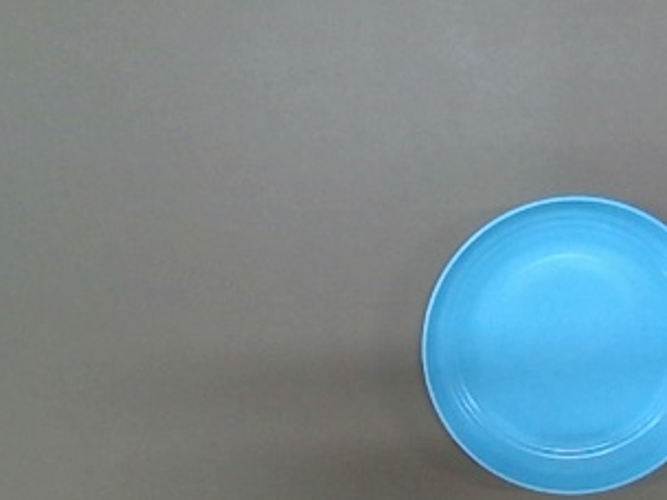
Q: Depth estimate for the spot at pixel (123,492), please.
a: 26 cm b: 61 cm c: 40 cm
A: b: 61 cm
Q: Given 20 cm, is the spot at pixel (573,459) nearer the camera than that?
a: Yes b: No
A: b: No
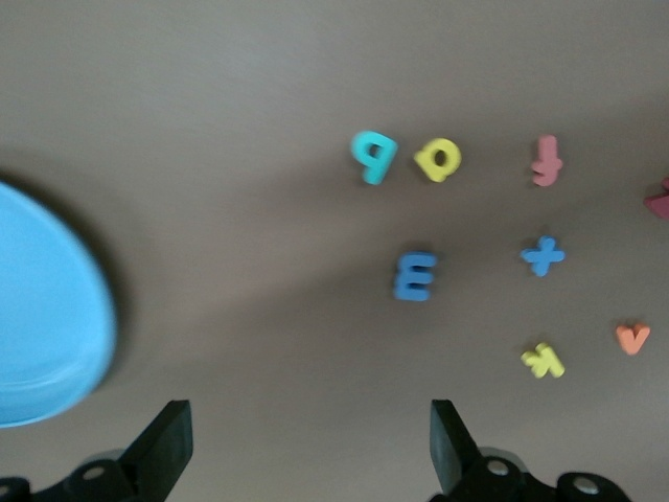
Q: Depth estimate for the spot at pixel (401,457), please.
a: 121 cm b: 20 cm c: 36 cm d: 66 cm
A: c: 36 cm
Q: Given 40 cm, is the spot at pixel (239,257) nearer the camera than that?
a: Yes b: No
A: a: Yes
